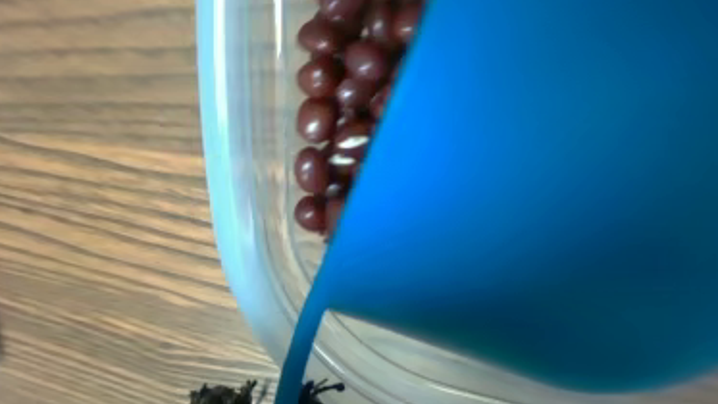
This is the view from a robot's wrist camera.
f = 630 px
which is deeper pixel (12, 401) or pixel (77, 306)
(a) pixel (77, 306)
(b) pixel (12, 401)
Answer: (b) pixel (12, 401)
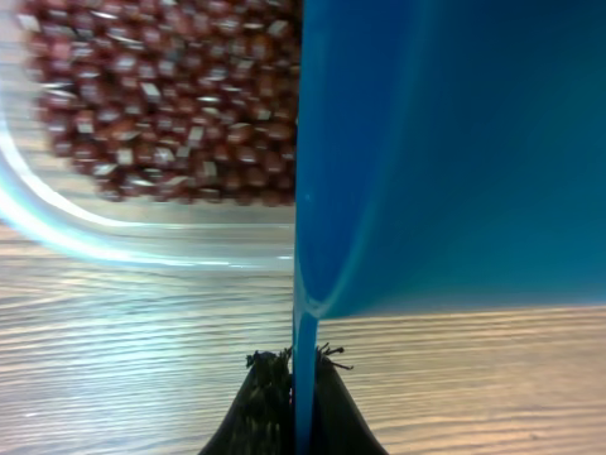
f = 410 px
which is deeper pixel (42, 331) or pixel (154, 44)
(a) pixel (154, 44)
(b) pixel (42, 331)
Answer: (b) pixel (42, 331)
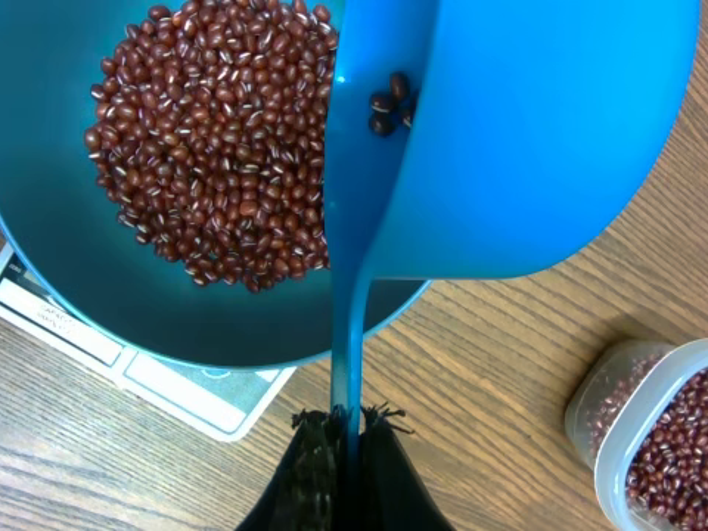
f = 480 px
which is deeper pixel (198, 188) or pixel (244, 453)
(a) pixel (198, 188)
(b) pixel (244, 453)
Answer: (b) pixel (244, 453)
